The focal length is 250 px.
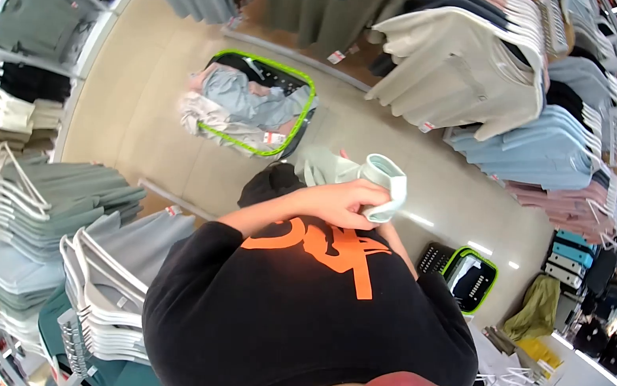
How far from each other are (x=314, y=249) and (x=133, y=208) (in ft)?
3.279

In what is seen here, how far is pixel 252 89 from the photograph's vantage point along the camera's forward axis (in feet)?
3.069

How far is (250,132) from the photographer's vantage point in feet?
3.197

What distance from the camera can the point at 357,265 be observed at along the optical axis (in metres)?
0.276

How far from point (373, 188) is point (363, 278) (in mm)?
110

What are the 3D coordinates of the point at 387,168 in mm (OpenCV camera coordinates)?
(113, -35, 338)

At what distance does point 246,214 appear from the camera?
352mm

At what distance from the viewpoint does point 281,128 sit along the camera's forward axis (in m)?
1.064

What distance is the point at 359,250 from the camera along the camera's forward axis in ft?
0.996

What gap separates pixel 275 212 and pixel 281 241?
0.226 ft

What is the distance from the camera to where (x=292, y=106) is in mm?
1066

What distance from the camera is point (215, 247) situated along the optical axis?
273 mm

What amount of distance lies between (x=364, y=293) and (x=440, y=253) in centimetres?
140.3

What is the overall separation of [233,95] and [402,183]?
792 millimetres

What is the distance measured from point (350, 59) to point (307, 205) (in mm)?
1154

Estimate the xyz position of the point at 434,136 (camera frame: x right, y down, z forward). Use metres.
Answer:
(0.875, -0.385, 1.506)

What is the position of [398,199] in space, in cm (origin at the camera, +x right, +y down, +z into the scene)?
(10.7, 0.8, 28.1)

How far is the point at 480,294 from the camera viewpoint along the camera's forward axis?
4.285 ft
